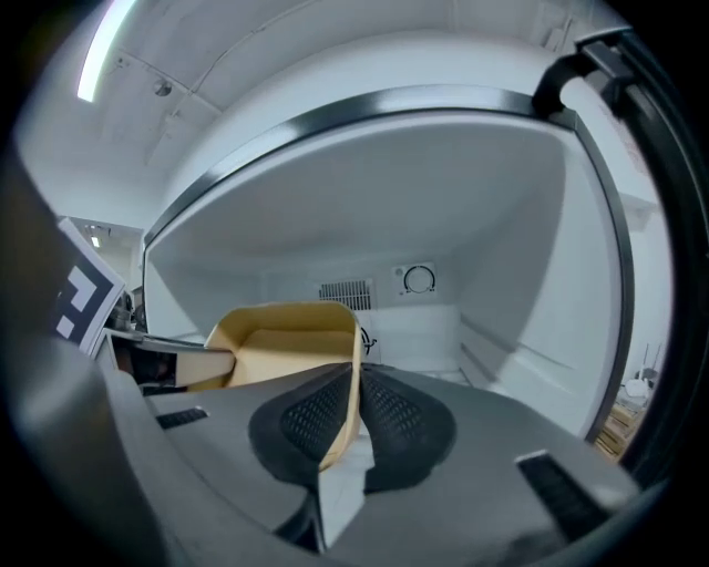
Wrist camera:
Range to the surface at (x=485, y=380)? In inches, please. 5.0in
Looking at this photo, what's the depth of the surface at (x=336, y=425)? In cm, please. 8.3cm
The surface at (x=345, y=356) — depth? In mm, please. 139mm
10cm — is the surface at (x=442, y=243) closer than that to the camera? No
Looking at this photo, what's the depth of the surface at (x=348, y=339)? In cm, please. 14.4cm
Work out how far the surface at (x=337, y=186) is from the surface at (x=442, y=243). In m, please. 0.149m
